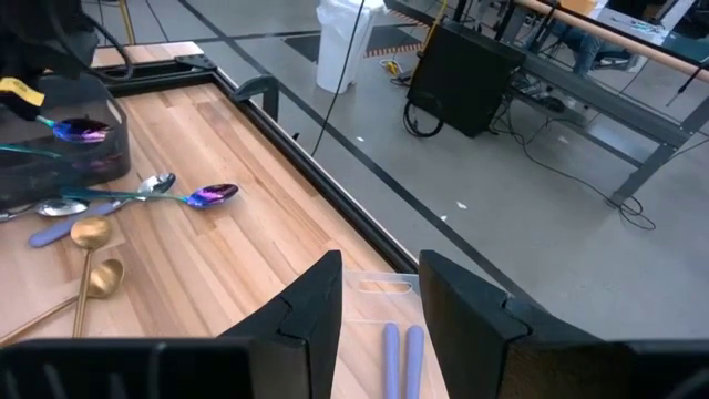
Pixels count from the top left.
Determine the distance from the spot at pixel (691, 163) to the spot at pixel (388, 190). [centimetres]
298.2 cm

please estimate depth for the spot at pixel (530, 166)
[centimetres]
247.8 cm

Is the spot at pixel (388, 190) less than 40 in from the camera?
no

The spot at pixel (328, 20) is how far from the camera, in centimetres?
230.9 cm

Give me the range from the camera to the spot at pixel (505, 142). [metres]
2.650 m

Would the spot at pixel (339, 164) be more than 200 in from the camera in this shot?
no

